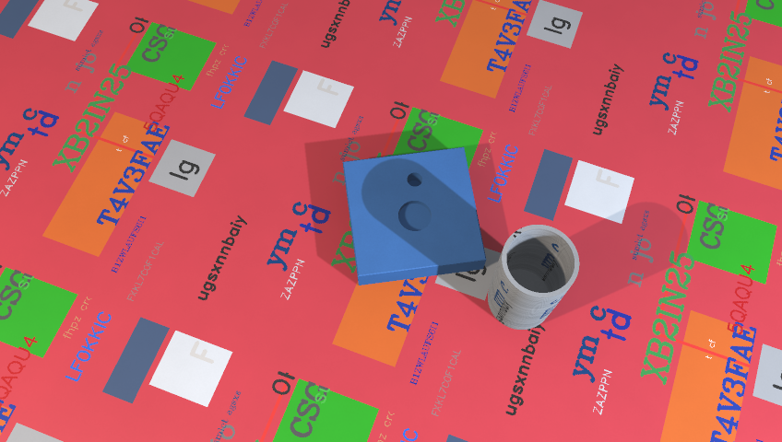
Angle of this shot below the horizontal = 67°
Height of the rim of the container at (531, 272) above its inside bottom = 57 mm
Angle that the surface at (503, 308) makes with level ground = 89°
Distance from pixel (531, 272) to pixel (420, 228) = 64 mm
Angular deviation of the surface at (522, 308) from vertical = 1°
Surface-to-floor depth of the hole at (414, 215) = 4 mm
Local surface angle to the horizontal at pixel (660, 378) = 0°
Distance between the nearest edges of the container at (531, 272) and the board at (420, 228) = 8 mm
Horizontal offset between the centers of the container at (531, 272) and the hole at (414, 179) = 85 mm
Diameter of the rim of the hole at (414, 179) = 9 mm
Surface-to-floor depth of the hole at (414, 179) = 10 mm
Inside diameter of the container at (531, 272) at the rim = 32 mm
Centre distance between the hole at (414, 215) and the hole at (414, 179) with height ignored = 22 mm
